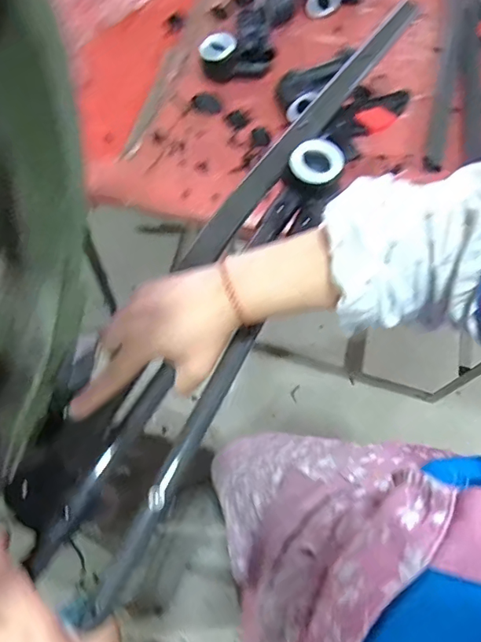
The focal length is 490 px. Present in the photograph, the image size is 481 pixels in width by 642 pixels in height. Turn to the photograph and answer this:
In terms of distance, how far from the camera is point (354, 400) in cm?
140.5

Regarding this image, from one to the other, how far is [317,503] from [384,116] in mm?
434

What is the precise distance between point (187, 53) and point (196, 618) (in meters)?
1.263

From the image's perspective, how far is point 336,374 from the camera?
1417mm

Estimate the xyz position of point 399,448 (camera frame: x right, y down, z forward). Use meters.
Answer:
(0.174, 0.139, 0.531)

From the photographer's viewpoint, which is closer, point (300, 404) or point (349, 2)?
point (349, 2)

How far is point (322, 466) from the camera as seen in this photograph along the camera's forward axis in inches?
23.59

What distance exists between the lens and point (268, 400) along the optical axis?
1.400 meters

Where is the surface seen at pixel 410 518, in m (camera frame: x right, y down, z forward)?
(0.082, 0.095, 0.234)

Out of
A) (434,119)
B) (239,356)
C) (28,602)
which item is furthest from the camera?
(434,119)

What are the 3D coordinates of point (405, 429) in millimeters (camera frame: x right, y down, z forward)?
(466, 308, 1376)

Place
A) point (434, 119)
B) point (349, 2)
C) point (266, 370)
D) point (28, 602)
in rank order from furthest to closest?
point (266, 370), point (349, 2), point (434, 119), point (28, 602)

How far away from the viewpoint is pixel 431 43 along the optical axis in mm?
824

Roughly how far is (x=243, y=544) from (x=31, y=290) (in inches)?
25.02

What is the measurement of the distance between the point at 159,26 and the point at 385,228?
2.427 feet

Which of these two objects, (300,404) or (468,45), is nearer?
(468,45)

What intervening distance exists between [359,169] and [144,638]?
3.821 ft

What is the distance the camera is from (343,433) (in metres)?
1.390

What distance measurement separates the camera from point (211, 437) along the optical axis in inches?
51.96

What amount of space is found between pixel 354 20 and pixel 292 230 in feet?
1.942

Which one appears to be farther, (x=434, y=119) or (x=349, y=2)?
(x=349, y=2)

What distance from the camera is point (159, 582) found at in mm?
1200

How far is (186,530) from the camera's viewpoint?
1.240 metres
